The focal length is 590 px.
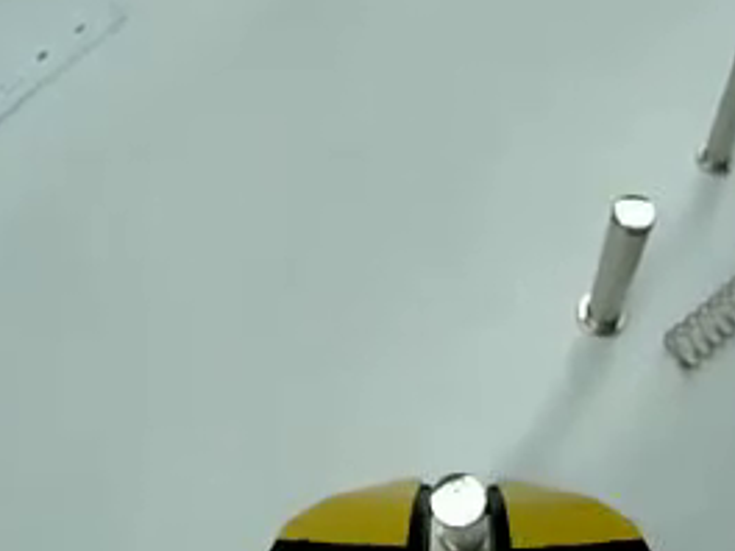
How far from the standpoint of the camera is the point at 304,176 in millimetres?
243

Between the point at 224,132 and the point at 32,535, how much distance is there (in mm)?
195

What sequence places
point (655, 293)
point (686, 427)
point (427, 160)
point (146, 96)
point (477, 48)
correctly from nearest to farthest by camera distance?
point (686, 427), point (655, 293), point (427, 160), point (477, 48), point (146, 96)

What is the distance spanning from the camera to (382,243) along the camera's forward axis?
0.22 meters

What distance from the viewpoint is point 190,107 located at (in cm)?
28.4

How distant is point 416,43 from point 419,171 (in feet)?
0.29

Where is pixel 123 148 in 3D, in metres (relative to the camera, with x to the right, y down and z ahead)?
(-0.124, -0.061, 0.276)

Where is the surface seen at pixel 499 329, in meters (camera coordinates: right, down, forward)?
(0.043, 0.018, 0.192)

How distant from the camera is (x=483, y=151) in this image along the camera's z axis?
0.23 metres

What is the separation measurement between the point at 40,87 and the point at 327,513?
1.156 feet

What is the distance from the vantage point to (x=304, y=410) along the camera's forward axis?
0.19m

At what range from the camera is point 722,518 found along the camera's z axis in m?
0.14

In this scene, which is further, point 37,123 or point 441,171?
point 37,123

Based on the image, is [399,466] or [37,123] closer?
[399,466]

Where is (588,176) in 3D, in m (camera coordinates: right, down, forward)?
(0.087, -0.039, 0.219)

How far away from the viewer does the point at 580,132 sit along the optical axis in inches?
9.16

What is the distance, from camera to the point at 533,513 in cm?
9.3

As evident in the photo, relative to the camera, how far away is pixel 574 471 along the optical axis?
16.2 centimetres

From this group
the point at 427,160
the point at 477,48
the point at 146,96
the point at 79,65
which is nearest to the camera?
the point at 427,160

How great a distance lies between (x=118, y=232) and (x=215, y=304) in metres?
0.07

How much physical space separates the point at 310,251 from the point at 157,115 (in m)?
0.13

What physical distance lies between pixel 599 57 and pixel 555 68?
25mm

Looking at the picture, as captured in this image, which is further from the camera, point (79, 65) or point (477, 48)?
point (79, 65)
